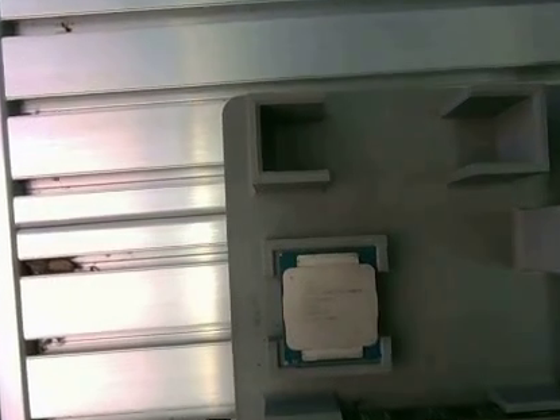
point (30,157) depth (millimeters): 268
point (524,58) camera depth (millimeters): 269
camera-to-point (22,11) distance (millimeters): 272
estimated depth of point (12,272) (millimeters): 265
